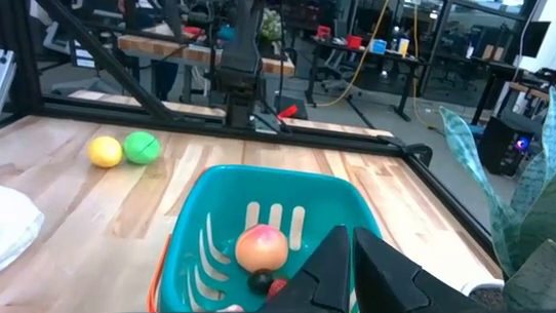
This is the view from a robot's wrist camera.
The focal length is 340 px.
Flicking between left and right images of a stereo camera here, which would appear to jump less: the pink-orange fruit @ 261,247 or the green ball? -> the green ball
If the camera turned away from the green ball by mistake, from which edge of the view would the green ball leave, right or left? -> left
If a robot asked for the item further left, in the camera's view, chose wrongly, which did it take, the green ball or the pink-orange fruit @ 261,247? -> the pink-orange fruit
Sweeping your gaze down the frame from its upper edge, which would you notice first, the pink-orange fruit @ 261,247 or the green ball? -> the green ball
